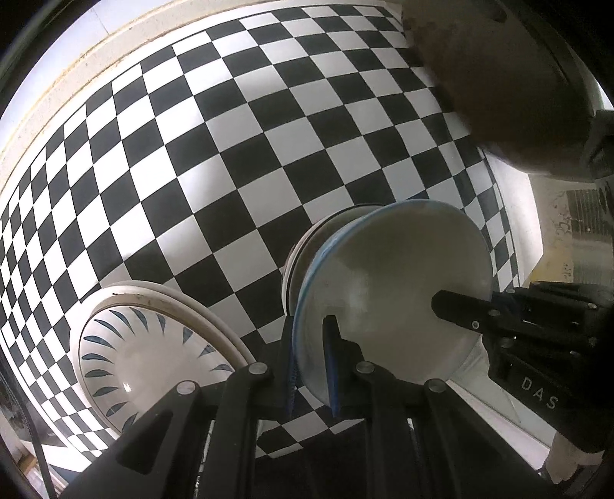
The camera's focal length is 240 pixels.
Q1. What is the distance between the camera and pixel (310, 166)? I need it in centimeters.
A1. 20.5 cm

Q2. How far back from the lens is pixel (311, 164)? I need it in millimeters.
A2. 205 mm

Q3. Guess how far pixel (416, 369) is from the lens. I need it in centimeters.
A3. 14.4 cm

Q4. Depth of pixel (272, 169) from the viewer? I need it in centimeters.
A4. 20.0 cm

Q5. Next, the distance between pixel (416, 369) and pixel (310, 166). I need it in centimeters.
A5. 19.4 cm

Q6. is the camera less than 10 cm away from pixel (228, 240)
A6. no

